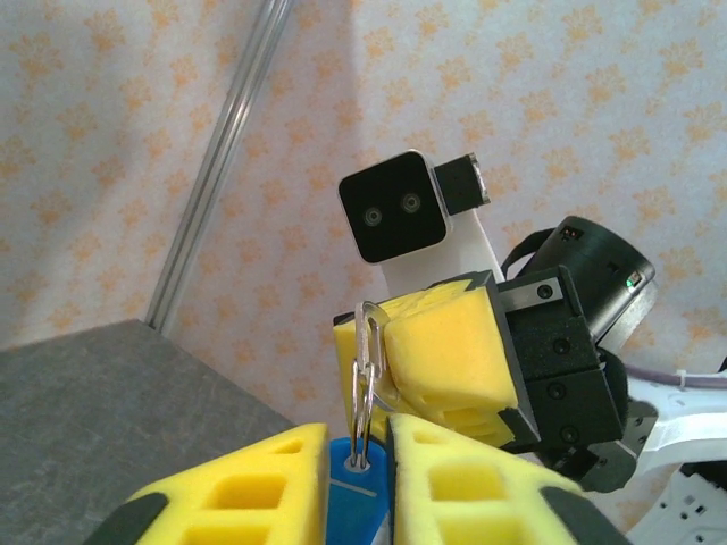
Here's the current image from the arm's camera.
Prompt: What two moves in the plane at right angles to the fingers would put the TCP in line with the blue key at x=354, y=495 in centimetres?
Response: Left: 0.2 cm, down: 0.9 cm.

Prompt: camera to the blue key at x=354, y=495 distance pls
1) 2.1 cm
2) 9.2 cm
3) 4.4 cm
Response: 2

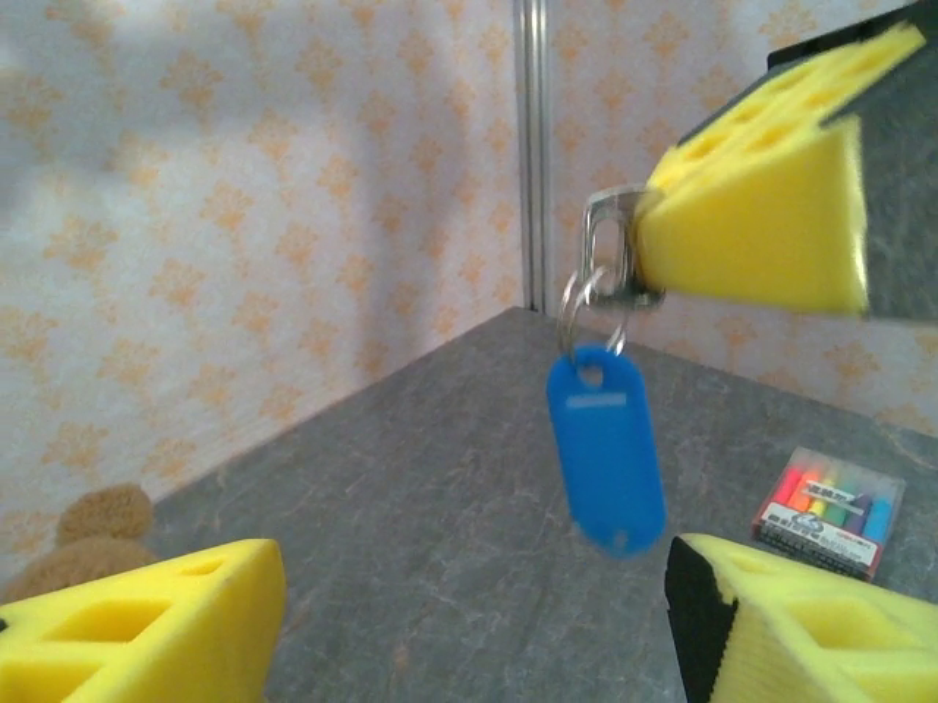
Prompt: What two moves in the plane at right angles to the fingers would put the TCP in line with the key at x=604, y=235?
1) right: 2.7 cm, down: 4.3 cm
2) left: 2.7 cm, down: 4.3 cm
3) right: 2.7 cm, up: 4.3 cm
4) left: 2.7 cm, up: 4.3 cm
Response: 3

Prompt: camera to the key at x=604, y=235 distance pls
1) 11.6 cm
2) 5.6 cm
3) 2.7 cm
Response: 1

